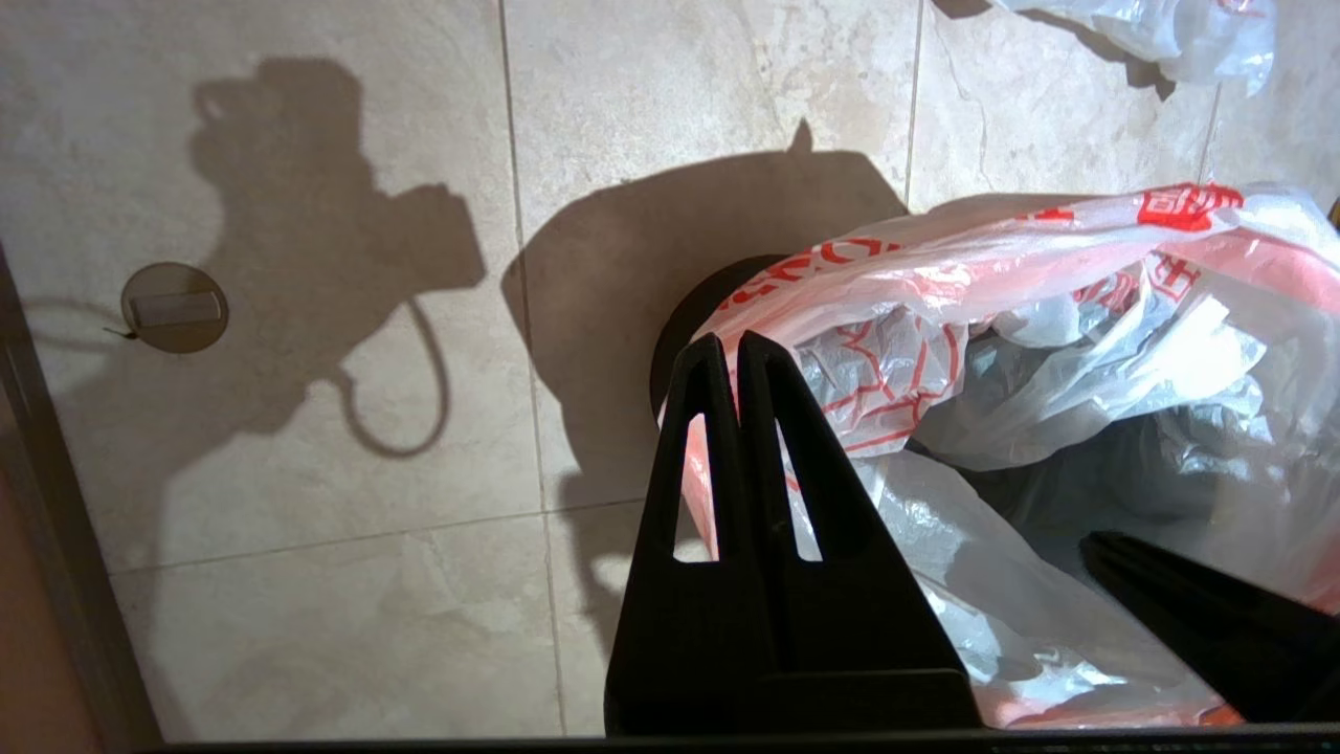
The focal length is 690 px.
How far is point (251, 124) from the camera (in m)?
0.416
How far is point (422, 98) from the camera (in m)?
0.435
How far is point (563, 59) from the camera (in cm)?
44.9
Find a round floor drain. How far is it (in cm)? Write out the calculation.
Pixel: (174, 305)
Endpoints: (174, 262), (174, 353)
Apparent size = 353 - 262 = 91 px
True size ≈ 5.9 cm
Depth = focal length * true size / apparent size = 690 * 5.9 / 91 = 44.7 cm
